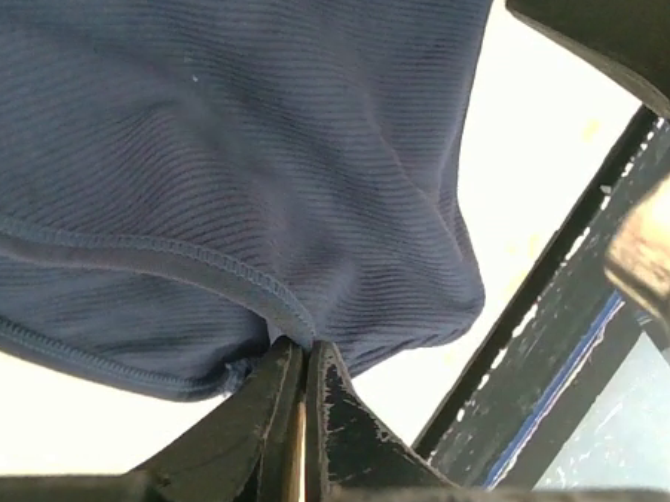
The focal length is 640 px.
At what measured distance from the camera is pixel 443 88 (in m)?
0.201

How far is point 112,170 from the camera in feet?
0.527

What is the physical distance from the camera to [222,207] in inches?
6.72

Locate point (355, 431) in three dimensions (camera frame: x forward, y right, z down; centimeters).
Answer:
(9.0, 0.3, 2.5)

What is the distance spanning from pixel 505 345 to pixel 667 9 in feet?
0.606

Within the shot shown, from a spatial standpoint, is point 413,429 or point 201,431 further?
point 413,429

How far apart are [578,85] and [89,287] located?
0.208m

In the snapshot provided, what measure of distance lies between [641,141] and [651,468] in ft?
1.007

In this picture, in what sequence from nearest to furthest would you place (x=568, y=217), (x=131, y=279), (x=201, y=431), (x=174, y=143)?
1. (x=201, y=431)
2. (x=174, y=143)
3. (x=131, y=279)
4. (x=568, y=217)

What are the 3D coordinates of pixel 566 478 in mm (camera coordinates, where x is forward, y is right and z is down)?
(414, 150, 148)

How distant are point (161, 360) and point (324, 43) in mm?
110

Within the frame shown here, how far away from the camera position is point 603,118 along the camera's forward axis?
28.7 centimetres

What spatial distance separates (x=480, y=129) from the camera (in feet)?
0.808

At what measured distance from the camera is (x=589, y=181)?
0.302m

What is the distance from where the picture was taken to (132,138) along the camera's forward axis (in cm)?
16.1

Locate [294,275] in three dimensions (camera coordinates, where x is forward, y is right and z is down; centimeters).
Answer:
(18.8, -1.2, 0.7)

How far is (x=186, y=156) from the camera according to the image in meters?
0.165

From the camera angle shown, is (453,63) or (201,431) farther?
(453,63)

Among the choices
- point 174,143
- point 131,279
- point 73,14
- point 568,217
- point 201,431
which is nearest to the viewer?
point 201,431

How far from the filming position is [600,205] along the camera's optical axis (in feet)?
1.027

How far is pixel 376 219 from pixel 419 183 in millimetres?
25

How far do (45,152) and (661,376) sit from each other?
0.419 meters

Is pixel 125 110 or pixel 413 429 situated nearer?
pixel 125 110
